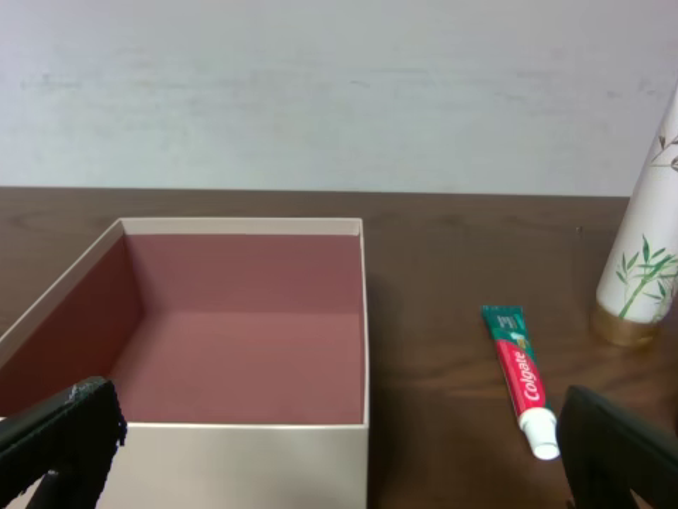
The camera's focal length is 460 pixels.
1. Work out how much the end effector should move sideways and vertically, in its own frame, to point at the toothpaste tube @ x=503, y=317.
Right by 137mm / down by 131mm.
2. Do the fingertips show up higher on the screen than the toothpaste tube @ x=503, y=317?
No.
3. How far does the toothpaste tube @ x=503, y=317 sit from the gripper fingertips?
310mm.
